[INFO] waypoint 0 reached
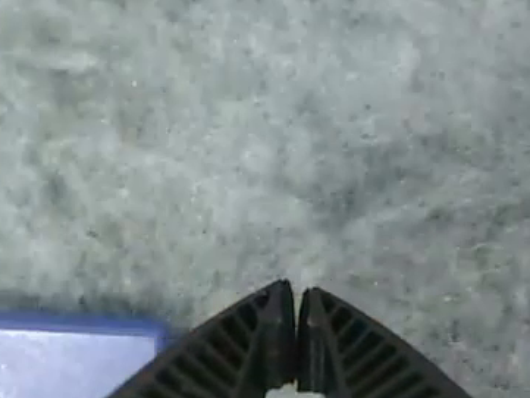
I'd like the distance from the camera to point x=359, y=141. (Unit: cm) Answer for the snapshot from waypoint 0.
14.6
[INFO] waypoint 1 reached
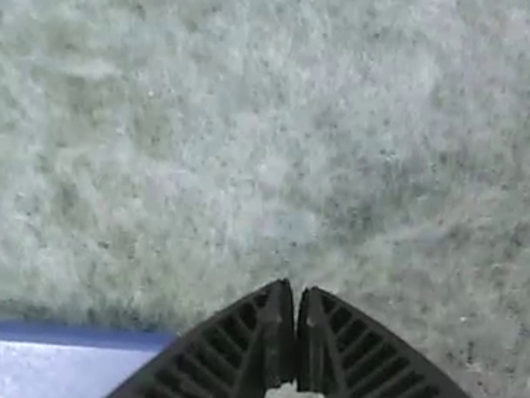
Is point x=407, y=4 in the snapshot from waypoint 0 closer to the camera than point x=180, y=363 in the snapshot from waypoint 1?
No.
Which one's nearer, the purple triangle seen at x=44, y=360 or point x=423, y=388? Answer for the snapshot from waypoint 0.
point x=423, y=388
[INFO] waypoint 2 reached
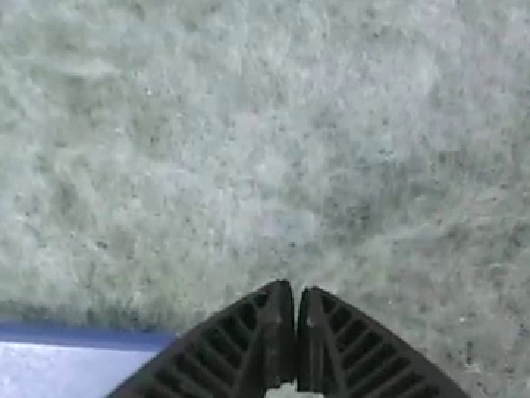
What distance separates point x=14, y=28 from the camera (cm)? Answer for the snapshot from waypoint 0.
14.4
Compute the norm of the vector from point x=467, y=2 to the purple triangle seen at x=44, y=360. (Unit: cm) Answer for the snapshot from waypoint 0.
11.7
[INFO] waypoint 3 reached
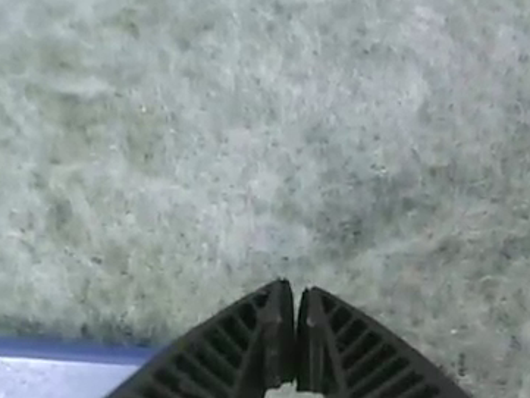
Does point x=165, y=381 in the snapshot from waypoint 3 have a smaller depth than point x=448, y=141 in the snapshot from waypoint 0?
Yes.
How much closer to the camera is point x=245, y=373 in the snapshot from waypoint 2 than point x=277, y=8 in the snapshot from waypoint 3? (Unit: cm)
3.9
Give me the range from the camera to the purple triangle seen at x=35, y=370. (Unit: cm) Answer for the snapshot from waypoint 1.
13.6
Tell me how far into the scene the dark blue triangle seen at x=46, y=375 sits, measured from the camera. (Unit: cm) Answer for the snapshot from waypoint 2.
13.7
